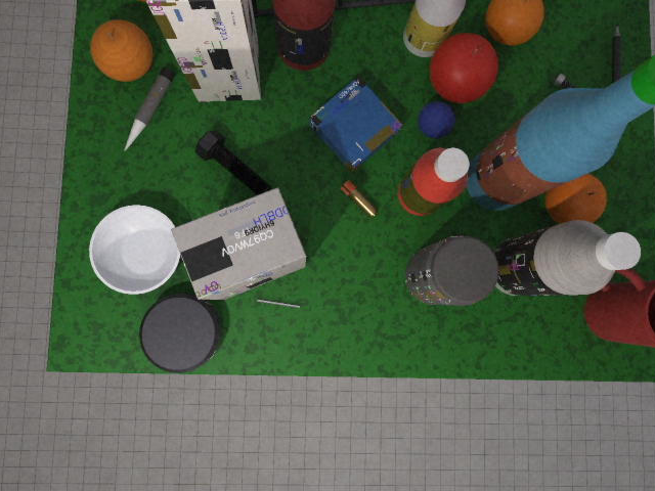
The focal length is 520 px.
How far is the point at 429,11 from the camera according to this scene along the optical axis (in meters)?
0.553

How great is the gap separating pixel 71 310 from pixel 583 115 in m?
0.552

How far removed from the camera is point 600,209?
1.889 ft

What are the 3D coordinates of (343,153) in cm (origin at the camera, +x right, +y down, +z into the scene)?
(1.8, -10.5, 59.4)

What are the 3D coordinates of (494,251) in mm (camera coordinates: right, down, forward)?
(197, 7, 607)

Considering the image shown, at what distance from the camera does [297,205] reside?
61.4 cm

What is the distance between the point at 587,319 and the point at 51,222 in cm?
132.8

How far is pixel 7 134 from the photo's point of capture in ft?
4.671

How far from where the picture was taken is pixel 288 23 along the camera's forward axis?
0.530 m

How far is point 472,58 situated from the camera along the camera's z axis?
0.568 m

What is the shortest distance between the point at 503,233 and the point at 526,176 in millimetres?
147

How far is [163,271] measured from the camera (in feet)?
1.926

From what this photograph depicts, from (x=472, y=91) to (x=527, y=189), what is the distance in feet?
0.466

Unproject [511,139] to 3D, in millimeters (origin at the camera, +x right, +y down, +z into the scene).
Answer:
(174, -101, 490)

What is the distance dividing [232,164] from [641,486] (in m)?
1.475

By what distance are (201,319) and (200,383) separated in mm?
893

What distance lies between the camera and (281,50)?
605 millimetres

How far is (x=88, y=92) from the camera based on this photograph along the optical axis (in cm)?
61.5
